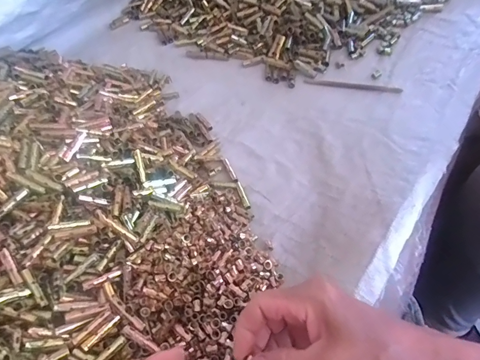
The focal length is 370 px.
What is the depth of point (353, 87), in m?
0.567
